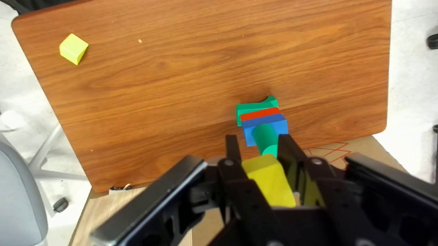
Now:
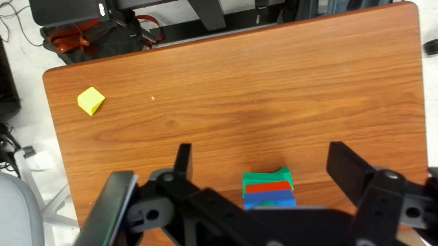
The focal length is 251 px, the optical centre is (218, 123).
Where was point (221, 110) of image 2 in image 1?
[209, 48]
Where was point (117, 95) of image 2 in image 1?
[101, 41]
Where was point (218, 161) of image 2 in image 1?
[210, 97]
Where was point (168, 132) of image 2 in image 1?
[160, 74]
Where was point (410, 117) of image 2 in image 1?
[378, 40]
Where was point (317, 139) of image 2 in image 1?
[298, 68]
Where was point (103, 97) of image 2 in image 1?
[86, 44]
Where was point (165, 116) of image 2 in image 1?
[155, 58]
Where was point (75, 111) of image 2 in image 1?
[58, 61]
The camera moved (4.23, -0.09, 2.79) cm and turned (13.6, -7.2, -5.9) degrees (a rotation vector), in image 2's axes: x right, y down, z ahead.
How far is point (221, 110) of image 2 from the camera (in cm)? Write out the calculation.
In image 1: (209, 48)
Lens distortion: small
With the camera's turn undone = (209, 48) rotated by (-13.6, 7.2, 5.9) degrees = (245, 111)
Shift in x = 245 - 221 = 24 px
Pixels from centre = 245 - 218 = 27 px
Depth = (focal length × move right - pixels from centre × move ahead) / shift = (251 × 4.23 - 27 × 2.79) / 24 = (1061.73 - 75.33) / 24 = 986.4 / 24 = 41.1 cm
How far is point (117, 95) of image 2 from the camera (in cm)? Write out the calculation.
In image 1: (101, 41)
Lens distortion: small
With the camera's turn undone = (101, 41) rotated by (-13.6, 7.2, 5.9) degrees = (147, 97)
Shift in x = 147 - 117 = 30 px
Pixels from centre = 147 - 218 = -71 px
Depth = (focal length × move right - pixels from centre × move ahead) / shift = (251 × 4.23 - (-71) × 2.79) / 30 = (1061.73 - (-198.09)) / 30 = 1259.82 / 30 = 42.0 cm
